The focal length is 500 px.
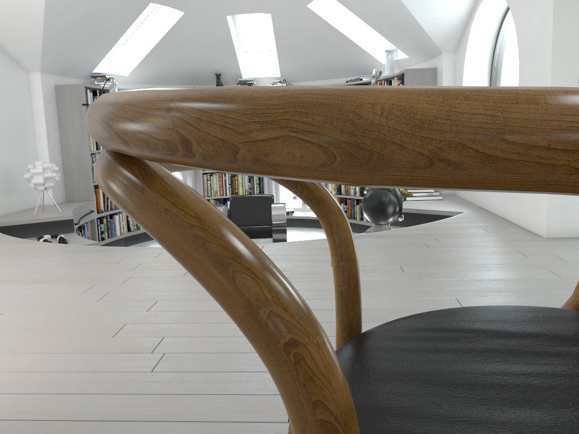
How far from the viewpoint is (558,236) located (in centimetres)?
313

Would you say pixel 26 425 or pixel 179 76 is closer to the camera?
pixel 26 425

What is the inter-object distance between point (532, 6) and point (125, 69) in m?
5.17

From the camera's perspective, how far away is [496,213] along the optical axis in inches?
159

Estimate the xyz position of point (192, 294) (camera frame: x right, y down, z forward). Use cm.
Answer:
(-44, 42, 226)

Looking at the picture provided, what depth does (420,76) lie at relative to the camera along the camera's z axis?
548 cm

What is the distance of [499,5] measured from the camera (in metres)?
4.34

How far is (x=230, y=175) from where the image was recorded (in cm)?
752

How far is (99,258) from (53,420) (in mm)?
1834

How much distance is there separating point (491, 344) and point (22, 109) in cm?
589

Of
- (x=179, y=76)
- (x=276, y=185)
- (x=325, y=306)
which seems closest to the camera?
(x=325, y=306)

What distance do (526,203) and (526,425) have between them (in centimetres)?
339

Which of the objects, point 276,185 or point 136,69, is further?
point 276,185

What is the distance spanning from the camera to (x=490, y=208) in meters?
4.18

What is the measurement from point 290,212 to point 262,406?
631cm

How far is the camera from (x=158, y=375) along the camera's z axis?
1.50m

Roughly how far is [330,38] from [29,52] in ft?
11.5

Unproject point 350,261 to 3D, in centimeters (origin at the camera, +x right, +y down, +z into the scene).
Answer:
(7, 7, 58)

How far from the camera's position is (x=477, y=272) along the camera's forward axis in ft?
7.99

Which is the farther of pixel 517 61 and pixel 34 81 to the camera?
pixel 517 61

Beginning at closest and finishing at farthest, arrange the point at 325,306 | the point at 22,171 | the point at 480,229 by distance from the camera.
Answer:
the point at 325,306
the point at 480,229
the point at 22,171

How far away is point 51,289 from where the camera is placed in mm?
2420

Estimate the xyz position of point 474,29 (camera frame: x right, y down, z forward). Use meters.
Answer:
(1.70, -1.59, 4.61)
